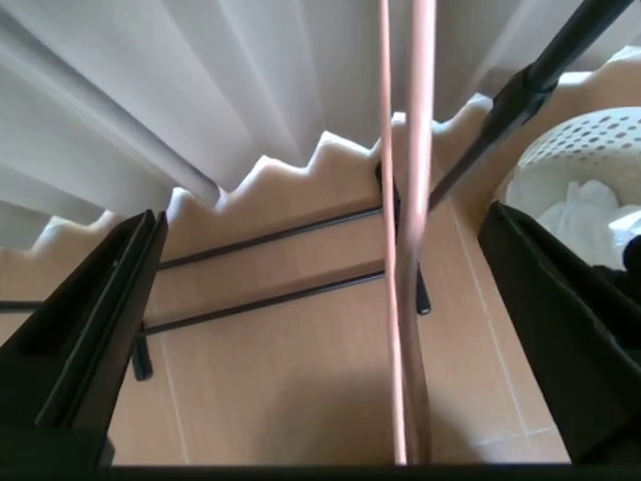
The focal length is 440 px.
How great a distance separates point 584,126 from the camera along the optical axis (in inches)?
34.80

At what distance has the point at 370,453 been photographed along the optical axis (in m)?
1.045

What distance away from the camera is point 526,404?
1039 mm

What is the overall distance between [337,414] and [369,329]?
0.221m

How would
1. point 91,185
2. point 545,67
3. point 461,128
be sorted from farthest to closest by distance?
point 461,128 > point 91,185 > point 545,67

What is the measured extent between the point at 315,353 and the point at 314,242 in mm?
280

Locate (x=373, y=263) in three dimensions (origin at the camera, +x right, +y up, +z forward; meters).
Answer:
(0.130, -0.059, 1.117)

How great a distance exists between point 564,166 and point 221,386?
3.241 ft

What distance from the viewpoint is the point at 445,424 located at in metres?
1.045

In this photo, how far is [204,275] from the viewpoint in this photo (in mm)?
1137

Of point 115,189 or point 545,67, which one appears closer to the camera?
point 545,67

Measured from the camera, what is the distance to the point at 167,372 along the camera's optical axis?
1.105 meters

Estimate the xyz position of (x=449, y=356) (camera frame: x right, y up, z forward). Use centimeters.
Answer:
(30.6, -27.8, 107.1)

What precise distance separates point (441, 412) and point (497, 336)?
0.225m

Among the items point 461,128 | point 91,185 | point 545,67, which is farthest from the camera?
point 461,128

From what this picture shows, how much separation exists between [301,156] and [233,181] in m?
0.178

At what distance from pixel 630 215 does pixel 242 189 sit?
85.2cm

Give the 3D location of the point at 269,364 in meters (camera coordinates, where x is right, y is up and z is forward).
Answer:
(-0.132, -0.311, 1.092)

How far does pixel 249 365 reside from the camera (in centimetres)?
109.5

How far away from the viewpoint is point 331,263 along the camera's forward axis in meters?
1.123

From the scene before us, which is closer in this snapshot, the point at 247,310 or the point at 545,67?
the point at 545,67

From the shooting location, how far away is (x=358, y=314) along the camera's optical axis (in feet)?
3.611

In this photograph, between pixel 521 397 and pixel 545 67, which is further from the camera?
pixel 521 397
